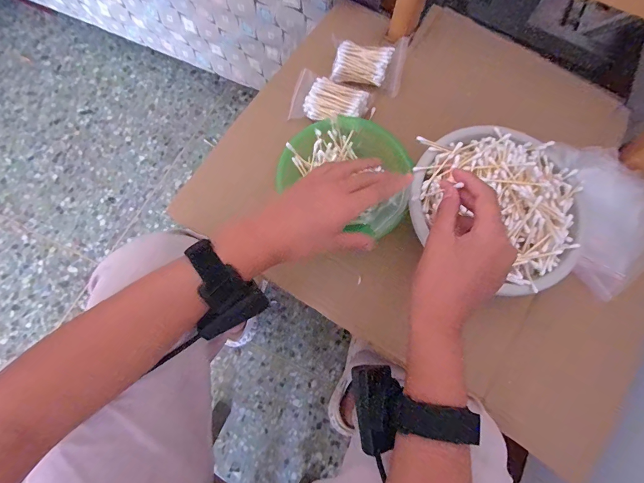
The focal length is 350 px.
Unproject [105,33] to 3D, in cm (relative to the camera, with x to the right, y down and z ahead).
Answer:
(-62.5, -60.1, 101.7)

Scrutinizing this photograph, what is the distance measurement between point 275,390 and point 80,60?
42.49 inches

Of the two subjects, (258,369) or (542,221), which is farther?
(258,369)

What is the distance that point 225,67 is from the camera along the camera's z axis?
3.008 ft

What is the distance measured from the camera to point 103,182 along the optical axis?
36.69 inches

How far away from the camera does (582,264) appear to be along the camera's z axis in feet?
1.418

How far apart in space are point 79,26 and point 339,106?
3.488ft

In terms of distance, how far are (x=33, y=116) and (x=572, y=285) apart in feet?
4.232

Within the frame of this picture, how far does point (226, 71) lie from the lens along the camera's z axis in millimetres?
933

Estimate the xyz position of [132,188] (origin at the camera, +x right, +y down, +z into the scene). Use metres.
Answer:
(-0.498, -0.140, 0.928)

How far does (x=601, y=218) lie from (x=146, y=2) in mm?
981

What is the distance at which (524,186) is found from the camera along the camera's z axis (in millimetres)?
364

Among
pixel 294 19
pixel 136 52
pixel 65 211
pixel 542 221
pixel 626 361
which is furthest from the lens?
pixel 136 52

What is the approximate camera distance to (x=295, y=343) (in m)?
0.831

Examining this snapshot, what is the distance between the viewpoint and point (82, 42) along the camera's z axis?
103.9 cm

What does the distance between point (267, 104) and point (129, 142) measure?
26.09 inches

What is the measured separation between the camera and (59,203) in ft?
2.989

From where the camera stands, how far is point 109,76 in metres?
1.018

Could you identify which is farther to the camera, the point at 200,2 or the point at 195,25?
the point at 195,25

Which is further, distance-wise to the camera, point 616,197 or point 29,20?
point 29,20

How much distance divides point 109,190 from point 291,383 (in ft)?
2.228

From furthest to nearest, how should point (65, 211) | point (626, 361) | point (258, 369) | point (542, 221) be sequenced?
point (65, 211) → point (258, 369) → point (626, 361) → point (542, 221)

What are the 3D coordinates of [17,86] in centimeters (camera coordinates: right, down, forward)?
(-86.6, -44.0, 100.2)
